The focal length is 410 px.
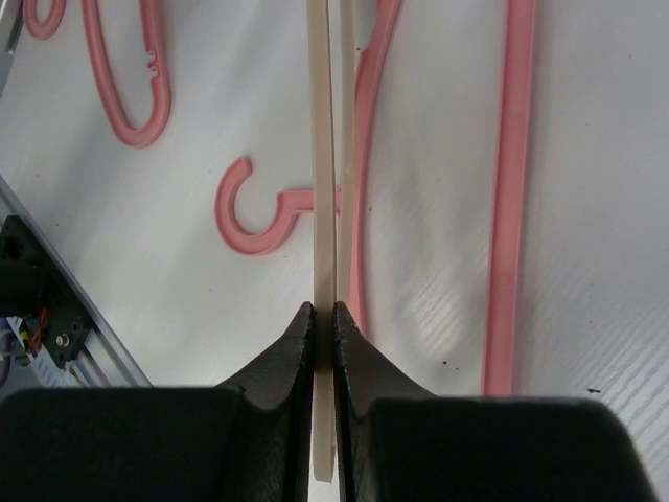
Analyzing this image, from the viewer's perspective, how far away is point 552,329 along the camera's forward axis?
0.717 feet

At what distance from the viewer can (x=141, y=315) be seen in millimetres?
380

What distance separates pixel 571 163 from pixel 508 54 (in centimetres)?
7.2

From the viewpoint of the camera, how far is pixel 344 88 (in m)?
0.272

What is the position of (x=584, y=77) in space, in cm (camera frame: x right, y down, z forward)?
(13.1, -9.3, 21.3)

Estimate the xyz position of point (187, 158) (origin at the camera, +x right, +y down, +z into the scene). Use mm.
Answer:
(-127, -83, 353)

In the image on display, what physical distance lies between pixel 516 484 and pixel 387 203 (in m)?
0.241

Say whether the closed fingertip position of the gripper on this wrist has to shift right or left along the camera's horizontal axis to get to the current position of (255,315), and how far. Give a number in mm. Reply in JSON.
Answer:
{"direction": "left", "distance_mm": 57}

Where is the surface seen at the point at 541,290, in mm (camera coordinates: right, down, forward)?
(113, 19, 221)

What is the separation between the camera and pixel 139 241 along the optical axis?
38.2cm

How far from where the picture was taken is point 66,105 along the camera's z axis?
1.455 ft

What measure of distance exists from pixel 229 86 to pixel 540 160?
0.241 m

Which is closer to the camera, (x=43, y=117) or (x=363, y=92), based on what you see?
(x=363, y=92)

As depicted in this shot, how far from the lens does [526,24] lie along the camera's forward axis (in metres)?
0.225

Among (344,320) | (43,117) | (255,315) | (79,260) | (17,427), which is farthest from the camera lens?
(43,117)

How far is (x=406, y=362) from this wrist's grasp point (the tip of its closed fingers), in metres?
0.128

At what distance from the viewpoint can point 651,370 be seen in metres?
0.198

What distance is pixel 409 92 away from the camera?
0.258 metres

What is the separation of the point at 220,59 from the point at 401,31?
6.23 inches

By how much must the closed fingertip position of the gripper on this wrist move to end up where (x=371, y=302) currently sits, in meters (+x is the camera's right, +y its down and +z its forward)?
(0.028, 0.011, 0.119)

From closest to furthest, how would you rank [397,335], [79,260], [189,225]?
[397,335]
[189,225]
[79,260]

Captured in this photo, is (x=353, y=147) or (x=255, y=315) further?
(x=255, y=315)

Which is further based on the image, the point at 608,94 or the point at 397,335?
the point at 397,335

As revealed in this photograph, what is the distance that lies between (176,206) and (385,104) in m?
0.203

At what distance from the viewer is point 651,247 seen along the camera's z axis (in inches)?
7.81

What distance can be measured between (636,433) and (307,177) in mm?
239

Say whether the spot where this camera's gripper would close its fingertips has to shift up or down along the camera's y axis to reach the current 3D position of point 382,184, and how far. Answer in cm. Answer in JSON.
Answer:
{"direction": "up", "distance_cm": 6.6}
